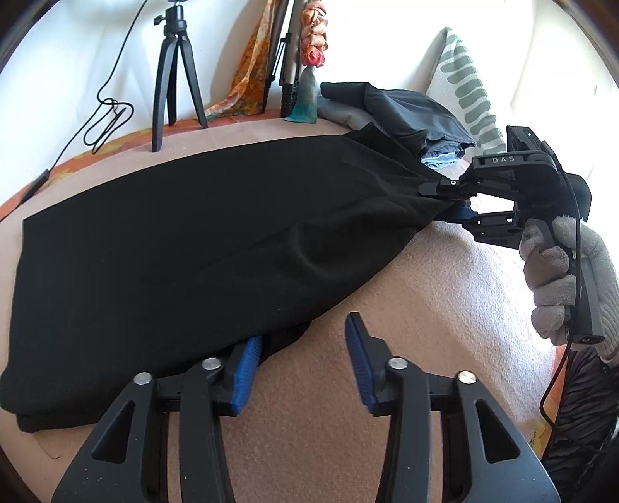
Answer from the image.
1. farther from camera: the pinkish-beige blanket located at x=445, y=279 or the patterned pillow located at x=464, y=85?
patterned pillow
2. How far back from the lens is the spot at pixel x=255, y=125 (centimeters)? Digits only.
32.8
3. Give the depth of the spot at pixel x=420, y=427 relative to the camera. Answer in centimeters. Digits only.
5.2
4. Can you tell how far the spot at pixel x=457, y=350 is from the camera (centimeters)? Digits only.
13.0
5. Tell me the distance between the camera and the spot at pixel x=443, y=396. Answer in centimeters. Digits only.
6.2
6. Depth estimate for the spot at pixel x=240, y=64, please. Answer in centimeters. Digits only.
30.6
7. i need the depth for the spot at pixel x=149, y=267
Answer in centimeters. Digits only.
12.7
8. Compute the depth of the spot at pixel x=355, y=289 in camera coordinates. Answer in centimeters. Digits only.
15.2
